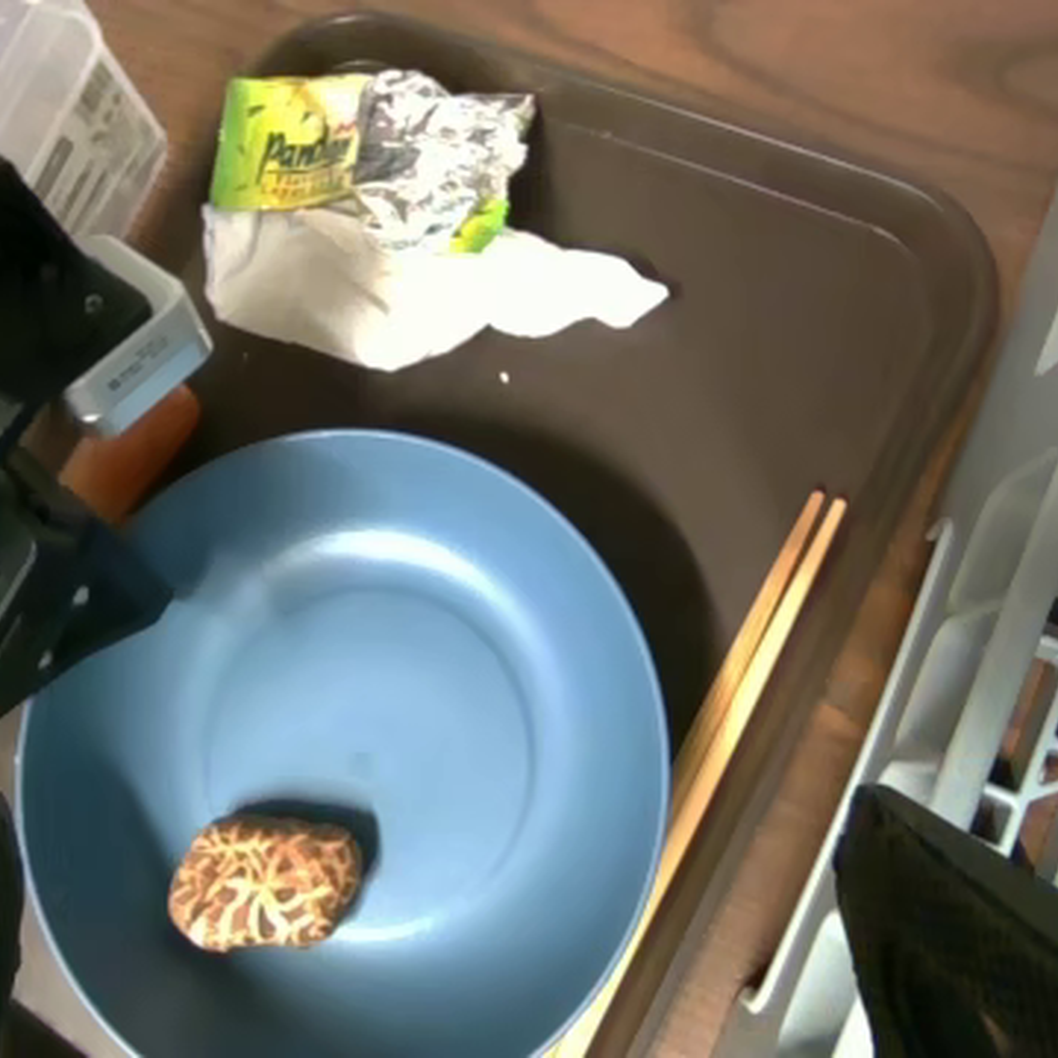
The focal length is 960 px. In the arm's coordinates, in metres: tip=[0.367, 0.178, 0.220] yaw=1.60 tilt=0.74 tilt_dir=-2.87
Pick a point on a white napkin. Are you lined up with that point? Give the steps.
White napkin: at (310, 289)
Where the gripper would land if lowered straight down: (588, 831)
Offset right in the picture ~ -0.098 m
Offset up in the picture ~ 0.195 m
Picture right, in the arm's axes = (cos(yaw), sin(yaw)) = (cos(1.60), sin(1.60)) = (-0.029, 1.000)
Picture up, in the arm's axes = (-sin(yaw), cos(yaw)) = (-1.000, -0.029)
Move = offset right * picture right + offset up * picture up = -0.098 * (-0.029, 1.000) + 0.195 * (-1.000, -0.029) = (-0.192, -0.104) m
New position = tip + move = (0.367, 0.178) + (-0.192, -0.104) = (0.175, 0.074) m
Distance to move = sqrt((-0.192)**2 + (-0.104)**2) = 0.218 m
Lined up (within 0.02 m)? 0.218 >= 0.02, so no
